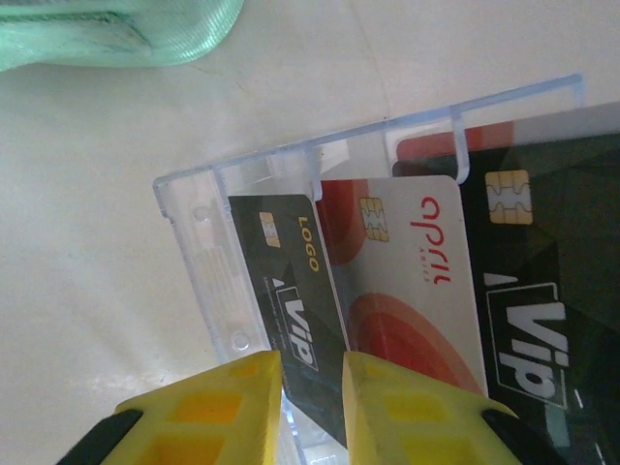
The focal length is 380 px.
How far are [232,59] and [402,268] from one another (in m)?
0.108

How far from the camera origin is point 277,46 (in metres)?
0.148

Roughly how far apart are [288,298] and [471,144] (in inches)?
2.77

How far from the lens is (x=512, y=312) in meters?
0.083

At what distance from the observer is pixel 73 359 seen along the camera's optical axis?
17.0 centimetres

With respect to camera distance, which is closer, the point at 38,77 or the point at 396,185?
the point at 396,185

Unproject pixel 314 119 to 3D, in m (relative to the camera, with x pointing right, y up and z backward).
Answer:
(0.003, 0.046, -0.156)

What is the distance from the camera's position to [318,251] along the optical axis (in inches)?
3.95

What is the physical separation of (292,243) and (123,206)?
87 mm

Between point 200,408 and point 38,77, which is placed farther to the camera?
point 38,77

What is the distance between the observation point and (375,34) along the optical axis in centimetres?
15.0

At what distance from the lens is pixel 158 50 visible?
118mm

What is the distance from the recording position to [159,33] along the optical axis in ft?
0.345

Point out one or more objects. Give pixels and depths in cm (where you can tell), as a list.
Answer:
- dark card (292, 321): 12.4 cm
- credit cards (417, 281): 9.0 cm
- clear tray (195, 233)

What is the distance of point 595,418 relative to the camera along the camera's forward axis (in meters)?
0.077

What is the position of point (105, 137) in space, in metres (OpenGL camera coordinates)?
(-0.080, 0.038, -0.150)

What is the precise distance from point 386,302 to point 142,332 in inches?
4.72

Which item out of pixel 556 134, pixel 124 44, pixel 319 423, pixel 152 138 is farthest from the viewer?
pixel 152 138
